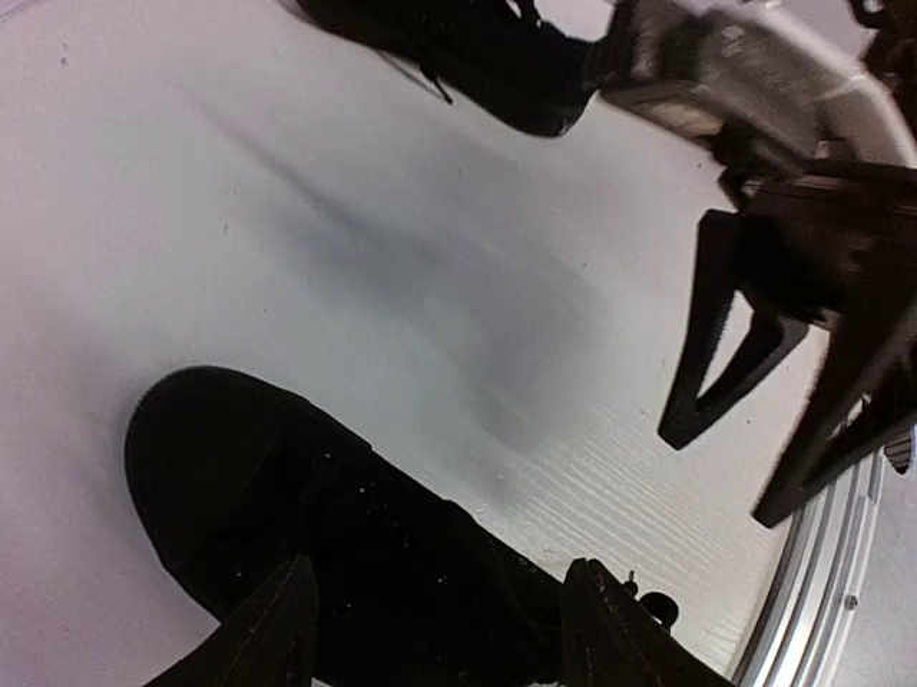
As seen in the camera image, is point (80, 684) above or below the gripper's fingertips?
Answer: below
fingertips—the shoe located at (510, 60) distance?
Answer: 28.4 cm
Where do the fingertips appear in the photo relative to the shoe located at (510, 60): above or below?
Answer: below
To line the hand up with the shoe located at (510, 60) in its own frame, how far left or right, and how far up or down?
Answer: right by 3.8 cm, up by 12.5 cm
